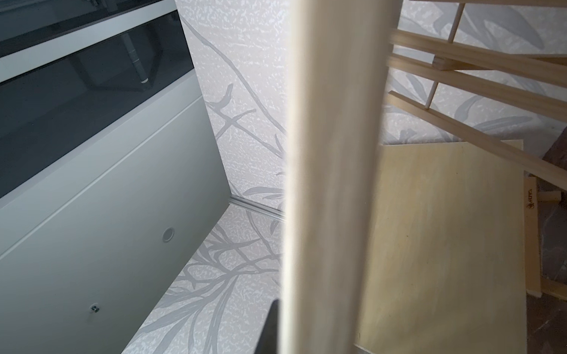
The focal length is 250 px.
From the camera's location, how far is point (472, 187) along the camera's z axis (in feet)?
1.640

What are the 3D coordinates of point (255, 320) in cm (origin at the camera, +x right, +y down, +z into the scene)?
(-9.2, 44.5, 86.5)

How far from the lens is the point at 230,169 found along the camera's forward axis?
107.8cm

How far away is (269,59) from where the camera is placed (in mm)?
690

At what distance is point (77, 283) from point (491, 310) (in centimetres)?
214.8

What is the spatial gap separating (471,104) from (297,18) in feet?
2.134

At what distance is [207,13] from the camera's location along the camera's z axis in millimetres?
680

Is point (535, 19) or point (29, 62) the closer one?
point (535, 19)

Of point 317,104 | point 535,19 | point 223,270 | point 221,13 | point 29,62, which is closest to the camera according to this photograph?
point 317,104

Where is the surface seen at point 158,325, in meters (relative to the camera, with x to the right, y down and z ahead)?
(-0.412, 0.460, 0.878)

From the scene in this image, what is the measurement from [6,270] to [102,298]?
24.57 inches

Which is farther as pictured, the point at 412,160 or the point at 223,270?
the point at 223,270

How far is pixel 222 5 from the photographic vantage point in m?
0.648

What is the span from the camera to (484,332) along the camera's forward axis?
392 millimetres

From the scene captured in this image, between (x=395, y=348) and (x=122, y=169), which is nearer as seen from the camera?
(x=395, y=348)

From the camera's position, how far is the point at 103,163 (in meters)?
1.682

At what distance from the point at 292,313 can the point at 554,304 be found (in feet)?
1.843

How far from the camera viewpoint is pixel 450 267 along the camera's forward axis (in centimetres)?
45.8

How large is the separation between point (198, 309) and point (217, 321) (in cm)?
8.2

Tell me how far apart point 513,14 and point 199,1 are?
700 mm

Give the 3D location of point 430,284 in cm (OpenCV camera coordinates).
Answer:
(27.3, 18.5, 46.3)

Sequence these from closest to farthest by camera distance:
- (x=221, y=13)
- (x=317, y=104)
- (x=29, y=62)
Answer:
(x=317, y=104)
(x=221, y=13)
(x=29, y=62)

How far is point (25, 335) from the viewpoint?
1520 millimetres
